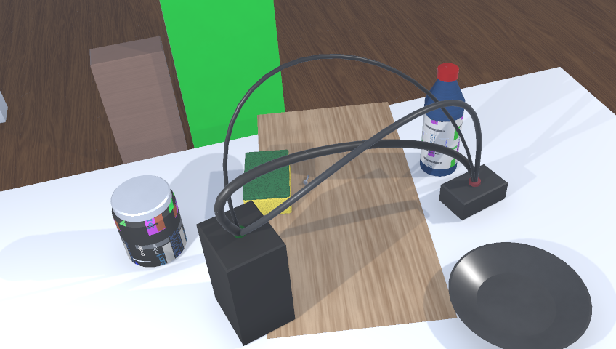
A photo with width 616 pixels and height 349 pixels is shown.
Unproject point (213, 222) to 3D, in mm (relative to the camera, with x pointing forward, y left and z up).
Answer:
(727, 112, -56)

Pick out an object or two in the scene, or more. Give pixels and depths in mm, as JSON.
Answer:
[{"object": "jar", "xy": [148, 220], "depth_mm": 813}, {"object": "plate", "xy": [519, 297], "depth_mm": 792}, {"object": "bottle", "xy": [441, 124], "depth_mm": 910}, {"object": "sponge", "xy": [268, 184], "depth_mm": 928}]

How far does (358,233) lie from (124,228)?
0.33 meters

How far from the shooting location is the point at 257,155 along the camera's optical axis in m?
0.98

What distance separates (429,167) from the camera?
0.97 m

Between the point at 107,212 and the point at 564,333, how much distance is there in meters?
0.67

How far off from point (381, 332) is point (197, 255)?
0.29m

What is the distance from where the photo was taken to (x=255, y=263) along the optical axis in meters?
0.69

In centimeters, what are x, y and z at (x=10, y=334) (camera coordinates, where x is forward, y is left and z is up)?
(80.1, 38.6, -20.8)

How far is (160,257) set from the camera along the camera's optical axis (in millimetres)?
856

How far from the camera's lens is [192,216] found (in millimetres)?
944

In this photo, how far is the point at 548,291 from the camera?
2.612 feet

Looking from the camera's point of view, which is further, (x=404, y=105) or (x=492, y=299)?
(x=404, y=105)

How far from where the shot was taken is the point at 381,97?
261.8cm

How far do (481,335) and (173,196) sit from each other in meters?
0.44

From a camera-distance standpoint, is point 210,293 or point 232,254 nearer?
point 232,254

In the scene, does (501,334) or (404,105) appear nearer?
(501,334)

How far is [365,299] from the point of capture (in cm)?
80.8
